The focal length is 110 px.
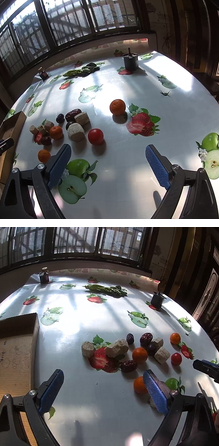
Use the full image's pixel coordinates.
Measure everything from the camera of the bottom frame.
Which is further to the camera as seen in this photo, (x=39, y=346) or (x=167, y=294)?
(x=167, y=294)

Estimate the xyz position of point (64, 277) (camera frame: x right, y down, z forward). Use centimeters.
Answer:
(-27.2, -36.8, 53.1)

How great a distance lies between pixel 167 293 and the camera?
1258 millimetres

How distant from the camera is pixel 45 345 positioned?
0.626 ft

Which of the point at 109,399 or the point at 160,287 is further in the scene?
the point at 160,287

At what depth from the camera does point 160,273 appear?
1.185 metres

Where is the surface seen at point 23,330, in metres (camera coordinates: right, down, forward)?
(-0.215, -0.019, 0.200)

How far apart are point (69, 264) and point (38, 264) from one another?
38.8 centimetres

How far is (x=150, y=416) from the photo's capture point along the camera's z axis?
0.130m

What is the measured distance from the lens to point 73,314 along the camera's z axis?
28.1cm

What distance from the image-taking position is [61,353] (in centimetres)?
18.7

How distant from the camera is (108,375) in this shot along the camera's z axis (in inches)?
6.96

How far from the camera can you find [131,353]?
223mm

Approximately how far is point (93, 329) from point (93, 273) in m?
0.489

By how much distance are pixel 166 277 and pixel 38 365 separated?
5.501 ft

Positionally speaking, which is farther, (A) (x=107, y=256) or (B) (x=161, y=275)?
(B) (x=161, y=275)

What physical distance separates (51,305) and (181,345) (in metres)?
0.447

